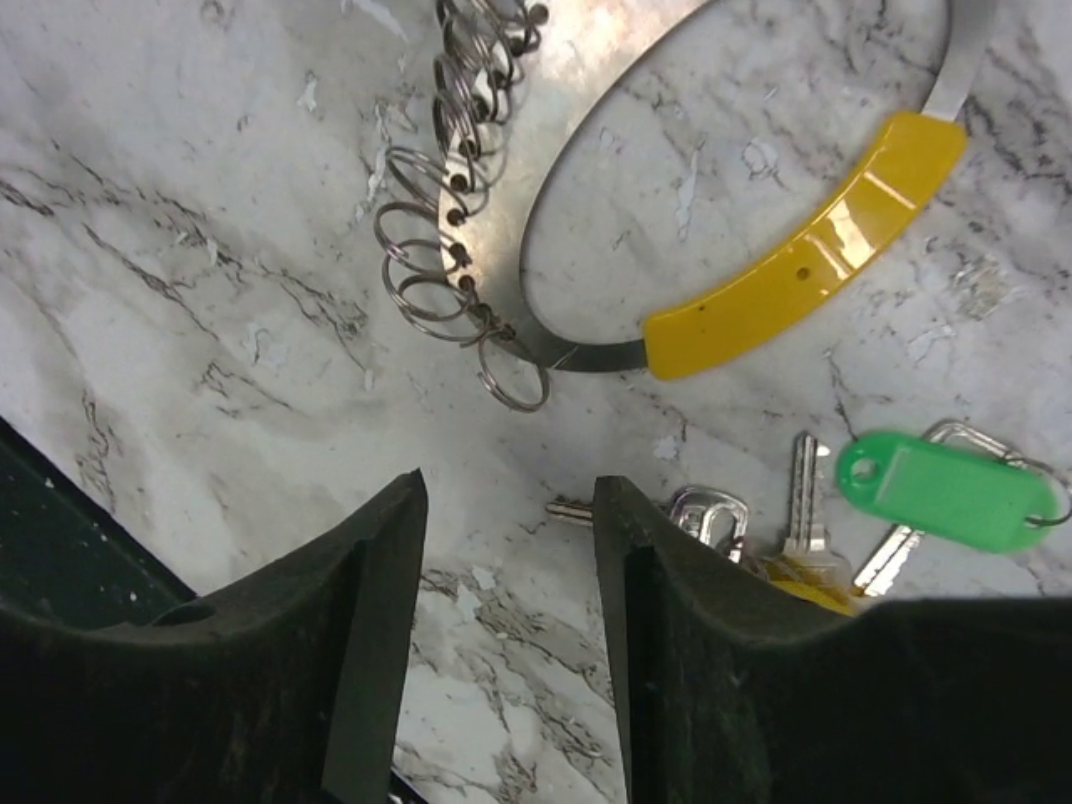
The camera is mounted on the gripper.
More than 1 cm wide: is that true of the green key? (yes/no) yes
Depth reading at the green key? 15.9 cm
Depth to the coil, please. 14.9 cm
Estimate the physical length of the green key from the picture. 4.8 cm
